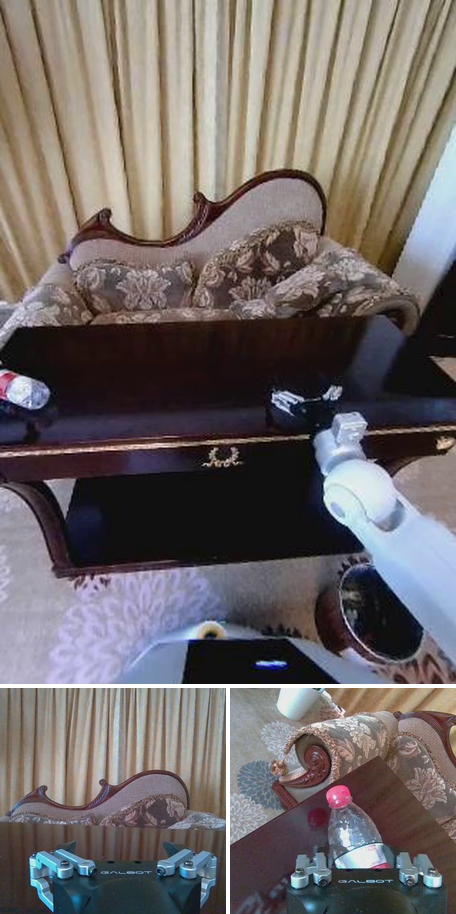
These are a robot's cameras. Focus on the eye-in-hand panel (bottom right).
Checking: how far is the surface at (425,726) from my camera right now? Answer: 140.5 centimetres
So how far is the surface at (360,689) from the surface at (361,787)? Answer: 201.4 centimetres
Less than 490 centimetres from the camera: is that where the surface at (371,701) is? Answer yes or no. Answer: yes
